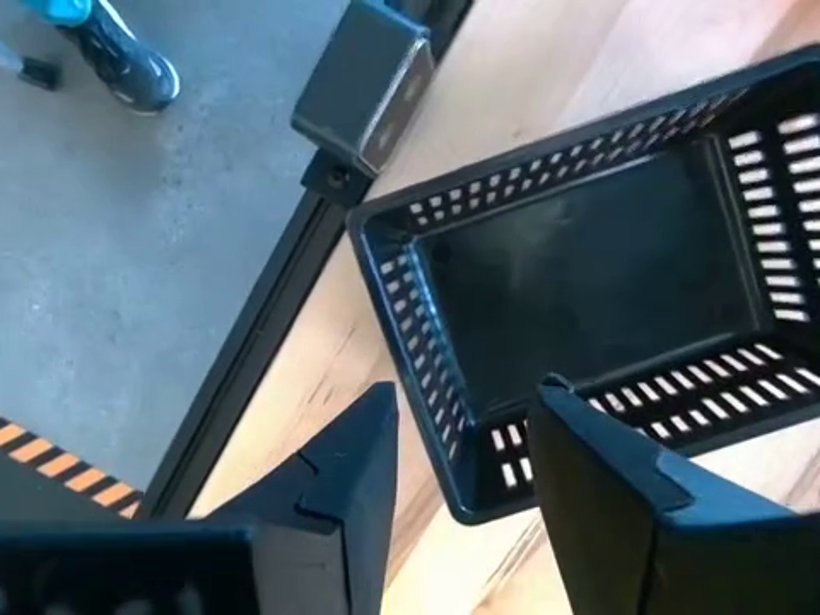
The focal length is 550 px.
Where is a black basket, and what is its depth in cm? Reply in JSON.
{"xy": [648, 258], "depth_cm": 22.2}
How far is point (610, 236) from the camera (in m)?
0.221
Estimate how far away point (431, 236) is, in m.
0.223
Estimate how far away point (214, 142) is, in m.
0.858
